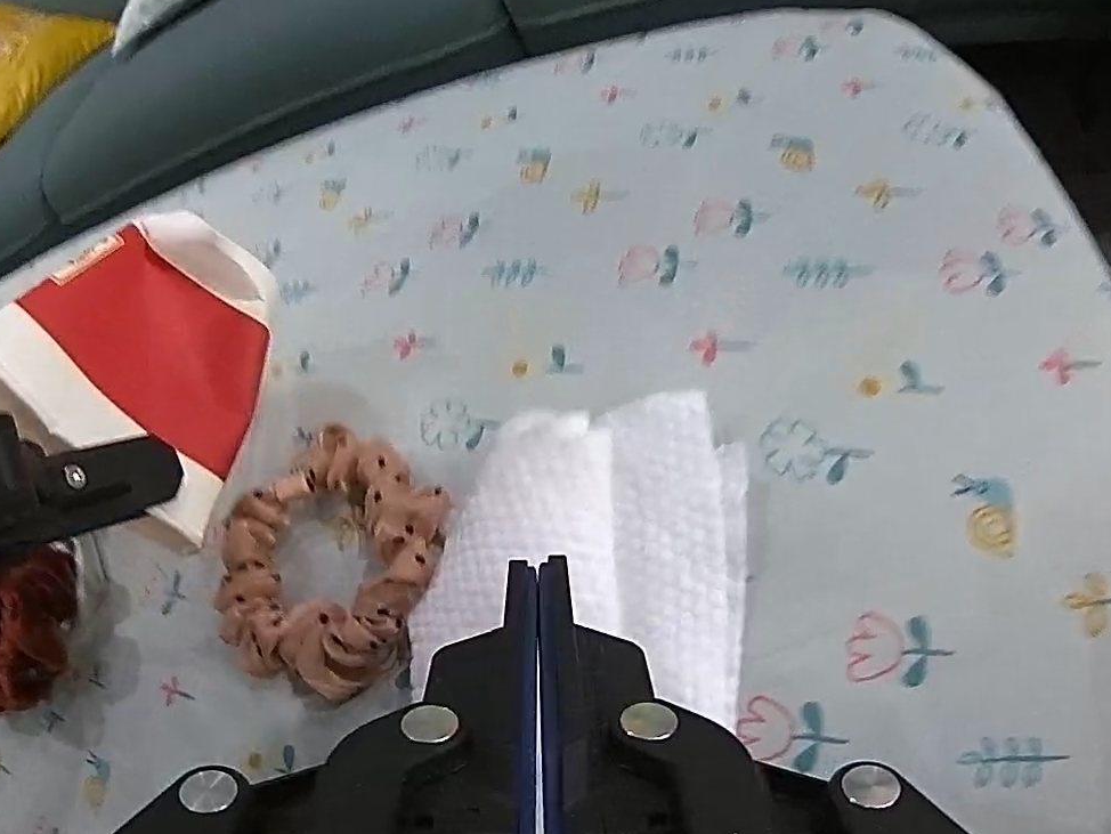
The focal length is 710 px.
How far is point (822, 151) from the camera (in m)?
0.214
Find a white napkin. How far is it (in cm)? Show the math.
Position in the image: (633, 494)
Endpoints: (449, 533), (745, 562)
Span in the image = sqrt((745 - 449)**2 + (562 - 533)**2) = 297 px
Physical span ~ 6.7 cm
Distance = focal length * physical span / span in the image = 710 * 6.7 / 297 = 16.0 cm
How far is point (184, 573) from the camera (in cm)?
20.9
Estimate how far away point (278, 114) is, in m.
0.692
